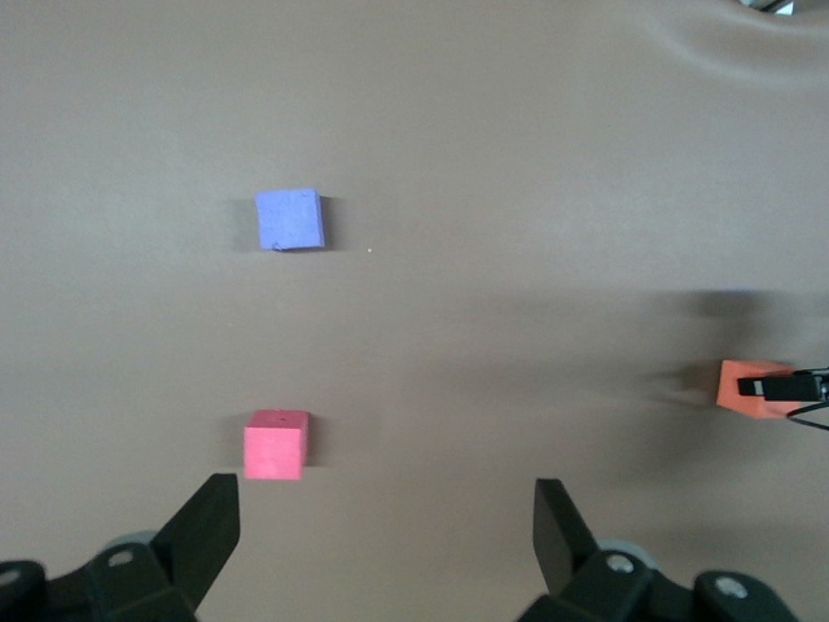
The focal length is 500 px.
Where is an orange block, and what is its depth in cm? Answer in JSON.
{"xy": [755, 407], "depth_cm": 58.7}
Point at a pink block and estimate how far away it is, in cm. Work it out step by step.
Location: (275, 433)
Edges: (277, 410), (277, 478)
Span in pixels = 478 - 410 = 68 px
Real span: about 7.8 cm
Distance = focal length * real span / span in pixels = 500 * 7.8 / 68 = 57.4 cm
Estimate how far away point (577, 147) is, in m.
0.594
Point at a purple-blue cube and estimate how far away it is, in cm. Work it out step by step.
Location: (289, 213)
Edges: (260, 221), (322, 216)
Span in pixels = sqrt((322 - 260)^2 + (221 - 216)^2) = 62 px
Real span: about 6.3 cm
Distance = focal length * real span / span in pixels = 500 * 6.3 / 62 = 50.8 cm
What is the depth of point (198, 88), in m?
0.542
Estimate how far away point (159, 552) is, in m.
0.116
